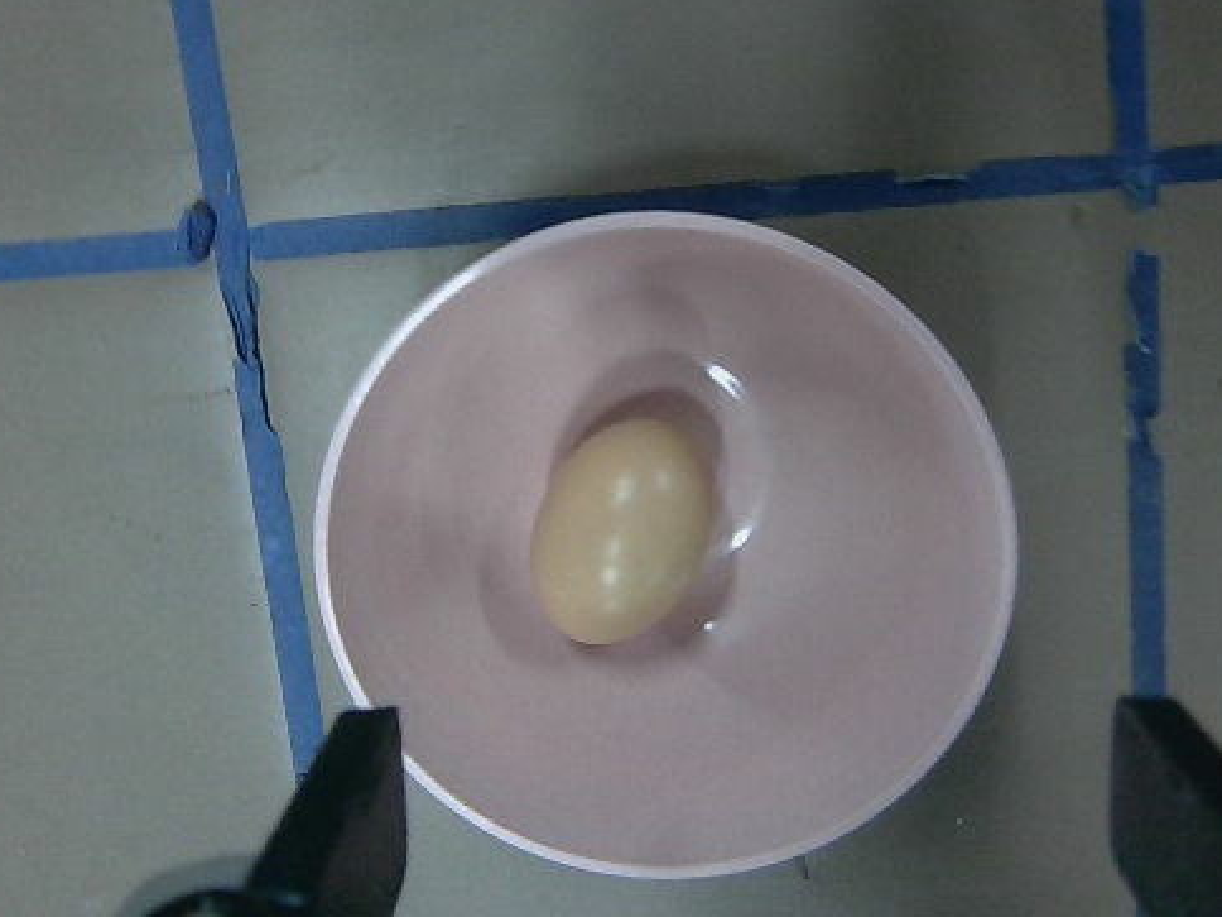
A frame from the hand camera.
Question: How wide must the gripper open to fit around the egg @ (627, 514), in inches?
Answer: 1.6

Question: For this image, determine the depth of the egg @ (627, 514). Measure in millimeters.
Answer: 264

